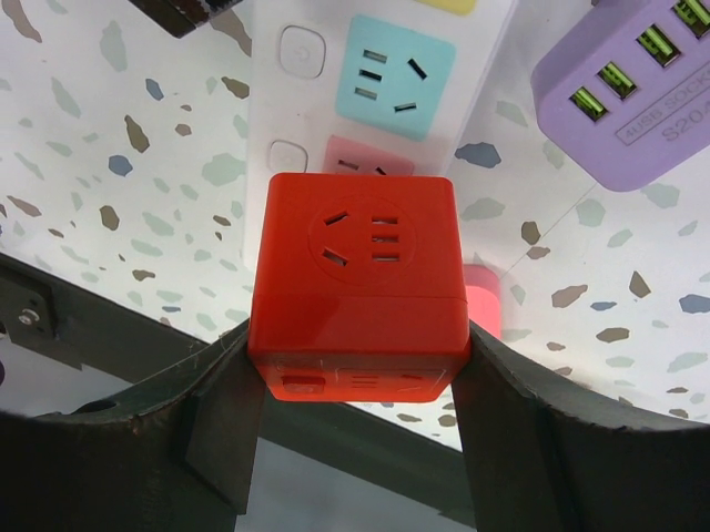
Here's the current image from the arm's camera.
Estimate the camera's range to the green USB ports near (619,78). Reply in plain English.
Answer: I'd say 5.0in.
teleop here, will the red cube plug near (353,277) fit between the pads at 1in open?
Answer: nope
What is the depth value of the red cube plug near (353,277)? Reply in plain English.
Answer: The red cube plug near (353,277) sits about 4.9in away.
